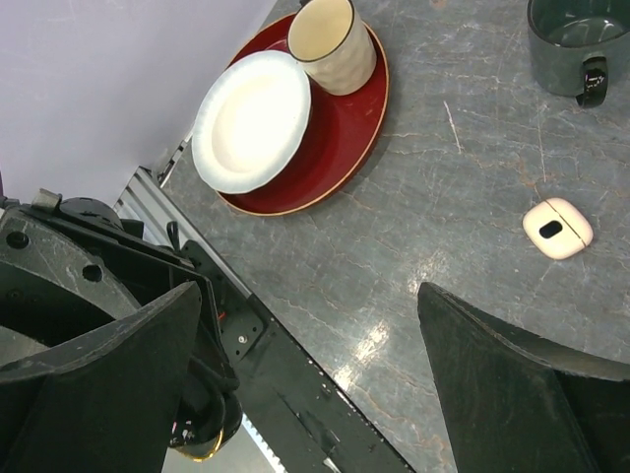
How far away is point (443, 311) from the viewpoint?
120mm

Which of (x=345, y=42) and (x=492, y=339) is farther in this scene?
(x=345, y=42)

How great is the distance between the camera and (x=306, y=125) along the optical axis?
1.549 ft

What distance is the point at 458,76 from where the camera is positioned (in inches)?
17.30

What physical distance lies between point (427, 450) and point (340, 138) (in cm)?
36.9

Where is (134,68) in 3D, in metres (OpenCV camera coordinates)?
(-0.282, -0.266, 0.602)

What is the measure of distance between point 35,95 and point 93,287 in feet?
1.70

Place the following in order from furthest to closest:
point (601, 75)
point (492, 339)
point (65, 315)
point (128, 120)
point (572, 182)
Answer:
point (128, 120), point (572, 182), point (601, 75), point (65, 315), point (492, 339)

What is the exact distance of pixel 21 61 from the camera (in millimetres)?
504

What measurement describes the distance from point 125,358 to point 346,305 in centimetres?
37.5

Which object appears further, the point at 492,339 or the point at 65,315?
the point at 65,315

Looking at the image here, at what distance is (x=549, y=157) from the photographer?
377 mm

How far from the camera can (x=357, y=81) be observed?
18.86 inches

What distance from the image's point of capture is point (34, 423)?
0.06m

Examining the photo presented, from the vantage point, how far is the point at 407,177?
446 mm

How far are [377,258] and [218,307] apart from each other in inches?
9.19

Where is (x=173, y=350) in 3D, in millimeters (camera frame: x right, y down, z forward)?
(-44, 36, 121)
